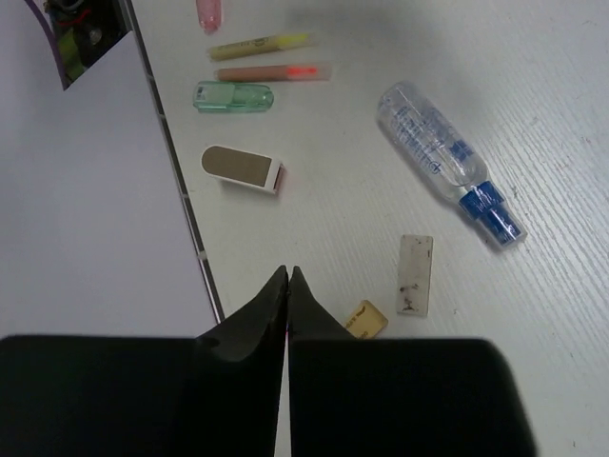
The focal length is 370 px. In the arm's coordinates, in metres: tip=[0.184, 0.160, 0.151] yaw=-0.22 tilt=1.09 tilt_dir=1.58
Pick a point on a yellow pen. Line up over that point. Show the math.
Yellow pen: at (292, 40)
Where the gripper would land: (372, 283)
Gap right in the image ≈ -0.063 m
Gap up in the image ≈ 0.209 m
Image right, in the arm's axes = (cos(yaw), sin(yaw)) = (cos(-0.22), sin(-0.22)) = (0.976, -0.218)
Image up, in the arm's axes = (-sin(yaw), cos(yaw)) = (0.218, 0.976)
Move = gap right × image right + gap up × image up = -0.063 × (0.976, -0.218) + 0.209 × (0.218, 0.976) = (-0.016, 0.218) m
New position = tip + move = (0.184, 0.160) + (-0.016, 0.218) = (0.168, 0.378) m
Distance to move = √((-0.016)² + 0.218²) = 0.219 m
Already lined up (within 0.02 m)? 0.219 ≥ 0.02, so no
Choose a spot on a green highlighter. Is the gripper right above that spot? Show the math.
Green highlighter: at (214, 95)
Where the gripper would land: (372, 283)
Gap right in the image ≈ -0.141 m
Gap up in the image ≈ 0.172 m
Image right, in the arm's axes = (cos(yaw), sin(yaw)) = (cos(-0.22), sin(-0.22)) = (0.976, -0.218)
Image up, in the arm's axes = (-sin(yaw), cos(yaw)) = (0.218, 0.976)
Move = gap right × image right + gap up × image up = -0.141 × (0.976, -0.218) + 0.172 × (0.218, 0.976) = (-0.100, 0.199) m
New position = tip + move = (0.184, 0.160) + (-0.100, 0.199) = (0.084, 0.359) m
Distance to move = √((-0.100)² + 0.199²) = 0.223 m
Lined up (within 0.02 m)? 0.223 ≥ 0.02, so no
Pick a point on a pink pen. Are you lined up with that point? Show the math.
Pink pen: at (207, 19)
Where the gripper would land: (372, 283)
Gap right in the image ≈ -0.156 m
Gap up in the image ≈ 0.259 m
Image right, in the arm's axes = (cos(yaw), sin(yaw)) = (cos(-0.22), sin(-0.22)) = (0.976, -0.218)
Image up, in the arm's axes = (-sin(yaw), cos(yaw)) = (0.218, 0.976)
Move = gap right × image right + gap up × image up = -0.156 × (0.976, -0.218) + 0.259 × (0.218, 0.976) = (-0.096, 0.287) m
New position = tip + move = (0.184, 0.160) + (-0.096, 0.287) = (0.088, 0.447) m
Distance to move = √((-0.096)² + 0.287²) = 0.303 m
Lined up (within 0.02 m)? 0.303 ≥ 0.02, so no
